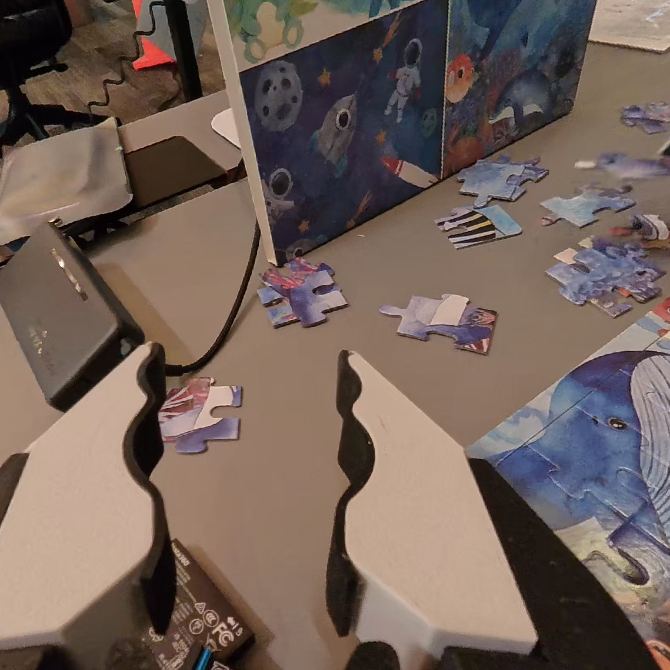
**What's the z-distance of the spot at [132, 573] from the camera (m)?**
0.061

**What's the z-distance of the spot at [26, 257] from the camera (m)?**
0.278

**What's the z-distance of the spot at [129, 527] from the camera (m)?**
0.069

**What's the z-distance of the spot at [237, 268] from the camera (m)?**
0.321

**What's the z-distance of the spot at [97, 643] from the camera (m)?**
0.054

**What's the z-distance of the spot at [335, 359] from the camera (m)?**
0.263

